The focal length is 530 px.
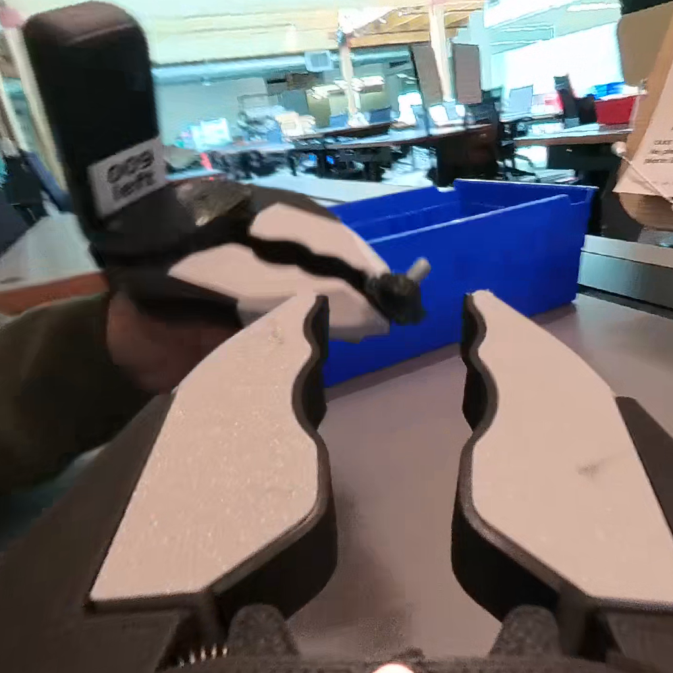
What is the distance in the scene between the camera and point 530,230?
16.32 inches

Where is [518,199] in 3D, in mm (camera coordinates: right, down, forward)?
(190, -139, 519)

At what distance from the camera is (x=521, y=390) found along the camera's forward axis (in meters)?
0.091

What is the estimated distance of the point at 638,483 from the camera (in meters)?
0.072

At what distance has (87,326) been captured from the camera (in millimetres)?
302

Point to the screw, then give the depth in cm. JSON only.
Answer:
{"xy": [401, 287], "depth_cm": 17.7}

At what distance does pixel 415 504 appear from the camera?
0.264m

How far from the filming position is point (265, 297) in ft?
0.651

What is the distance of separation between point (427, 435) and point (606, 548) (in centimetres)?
25.5

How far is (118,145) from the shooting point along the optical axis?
24.2 cm

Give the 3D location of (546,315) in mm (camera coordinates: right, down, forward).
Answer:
(191, -18, 453)

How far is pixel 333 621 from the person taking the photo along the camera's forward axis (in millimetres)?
211
